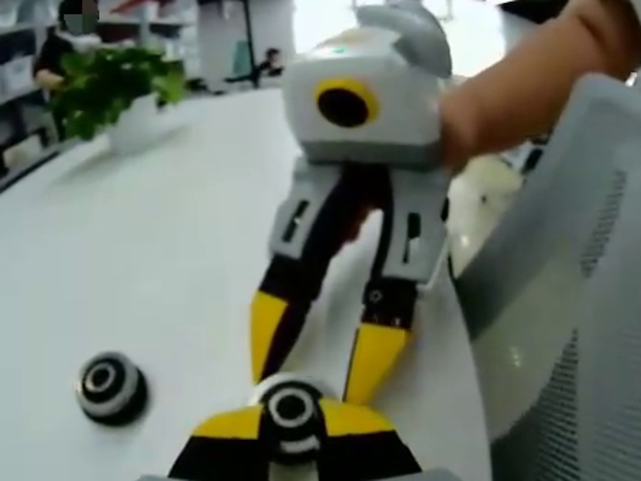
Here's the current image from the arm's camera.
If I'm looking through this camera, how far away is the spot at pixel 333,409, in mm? 96 millimetres.
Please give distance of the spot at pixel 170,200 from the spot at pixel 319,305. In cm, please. 25.0 centimetres.
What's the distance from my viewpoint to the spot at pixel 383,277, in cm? 13.4 centimetres.
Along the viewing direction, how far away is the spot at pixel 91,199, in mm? 371 millimetres.
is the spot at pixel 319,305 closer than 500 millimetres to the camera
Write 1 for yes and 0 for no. 1
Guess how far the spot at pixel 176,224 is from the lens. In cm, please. 28.6 centimetres.
